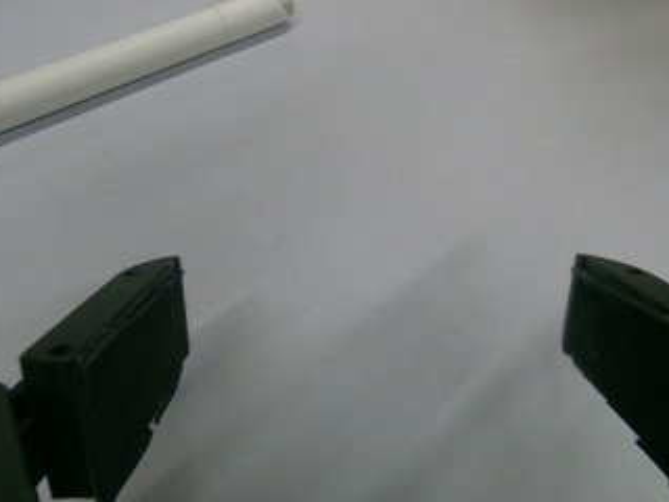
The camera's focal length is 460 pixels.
Estimate the camera's range to the loose white stick at pixel <82, 72>.
about 13.9 cm

Am I right that the point at <237, 137> is closer to the camera than the point at <515, 38>, or not?
yes

Estimate how far from the lens the point at <362, 160> is.
about 14.6 cm

Find the depth of the point at <619, 475>.
about 11.1 cm

How far is the point at <42, 49> away from the loose white stick at pixel <82, 72>?
about 3.1 cm

the depth at the point at <511, 42>?
about 17.8 cm

What's the depth of the point at <42, 49> in this frame?
about 15.4 cm

How far is the point at <479, 185> from where the picture was taken?
about 14.6 cm

